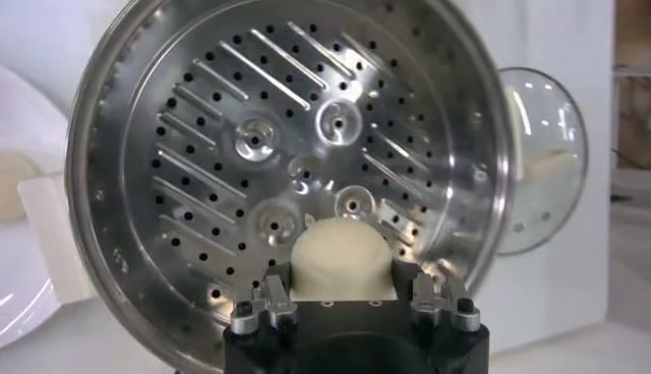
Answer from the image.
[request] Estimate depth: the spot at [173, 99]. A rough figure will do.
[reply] Along the camera's viewing axis, the spot at [173, 99] is 0.25 metres out.
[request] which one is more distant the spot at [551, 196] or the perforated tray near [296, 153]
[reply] Of the spot at [551, 196] and the perforated tray near [296, 153], the more distant from the viewpoint is the spot at [551, 196].
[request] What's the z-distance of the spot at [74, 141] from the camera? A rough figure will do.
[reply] The spot at [74, 141] has a depth from the camera of 0.18 metres.
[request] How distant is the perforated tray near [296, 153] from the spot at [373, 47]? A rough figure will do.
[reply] Straight-line distance, the spot at [373, 47] to the perforated tray near [296, 153]: 0.11 metres.
